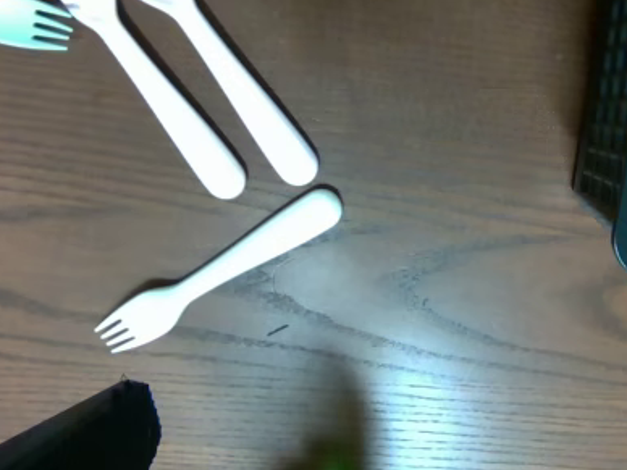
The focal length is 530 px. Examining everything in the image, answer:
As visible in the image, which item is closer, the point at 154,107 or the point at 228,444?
the point at 154,107

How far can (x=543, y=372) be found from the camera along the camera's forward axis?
30.7cm

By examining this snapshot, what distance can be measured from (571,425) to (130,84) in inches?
12.87

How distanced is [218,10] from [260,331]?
0.177 m

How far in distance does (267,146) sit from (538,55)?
0.501 ft

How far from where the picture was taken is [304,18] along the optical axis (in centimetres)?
27.1

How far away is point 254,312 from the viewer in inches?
12.35

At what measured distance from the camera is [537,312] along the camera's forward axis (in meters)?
0.298

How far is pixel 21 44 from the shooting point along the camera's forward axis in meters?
0.286

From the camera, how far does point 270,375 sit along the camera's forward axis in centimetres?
32.3

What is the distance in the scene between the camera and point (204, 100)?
11.26 inches

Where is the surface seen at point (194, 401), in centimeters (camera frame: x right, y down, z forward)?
(-7.0, 10.0, 33.1)

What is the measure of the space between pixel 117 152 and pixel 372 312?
0.541ft

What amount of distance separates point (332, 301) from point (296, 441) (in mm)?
96

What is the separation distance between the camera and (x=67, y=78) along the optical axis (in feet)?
0.951

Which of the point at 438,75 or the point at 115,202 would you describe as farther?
the point at 115,202

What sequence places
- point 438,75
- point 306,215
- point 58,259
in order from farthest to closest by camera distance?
point 58,259, point 306,215, point 438,75

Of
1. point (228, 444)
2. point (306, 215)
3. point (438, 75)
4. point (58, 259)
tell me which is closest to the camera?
point (438, 75)

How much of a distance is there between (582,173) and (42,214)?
29.4 centimetres

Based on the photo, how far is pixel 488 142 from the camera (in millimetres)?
277

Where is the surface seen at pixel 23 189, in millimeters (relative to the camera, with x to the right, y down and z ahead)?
(-154, -25, 307)

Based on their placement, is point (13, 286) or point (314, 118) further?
point (13, 286)

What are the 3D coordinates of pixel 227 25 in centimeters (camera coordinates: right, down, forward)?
(-4.3, -10.8, 27.5)
